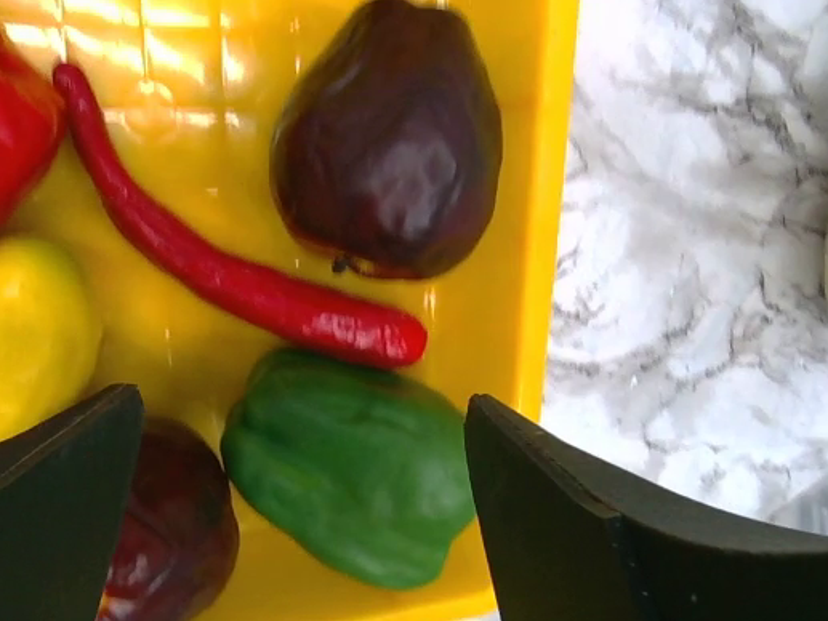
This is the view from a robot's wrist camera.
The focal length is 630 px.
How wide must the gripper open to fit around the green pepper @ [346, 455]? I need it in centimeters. 8.8 centimeters wide.
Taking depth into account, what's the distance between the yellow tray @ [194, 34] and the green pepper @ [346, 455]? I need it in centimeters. The distance is about 15.1 centimeters.
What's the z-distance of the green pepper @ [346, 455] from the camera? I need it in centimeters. It's 20.2 centimeters away.
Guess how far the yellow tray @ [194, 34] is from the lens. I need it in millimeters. I'd estimate 213 millimeters.
